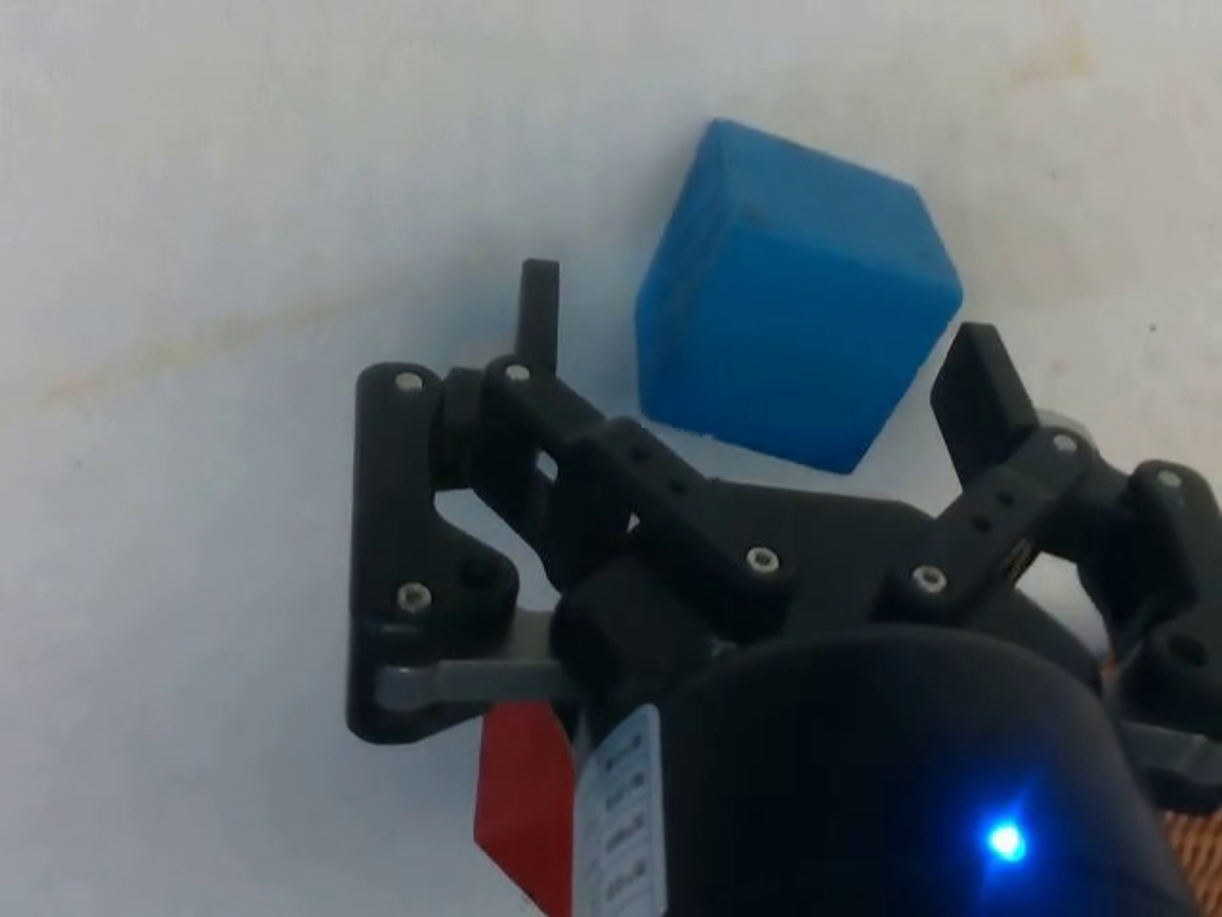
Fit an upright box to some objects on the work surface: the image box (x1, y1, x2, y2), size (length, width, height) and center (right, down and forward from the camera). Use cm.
- blue cube: [636, 120, 962, 474], [4.9, 4.9, 5.2], [3.6, -3.7, 24.9] cm

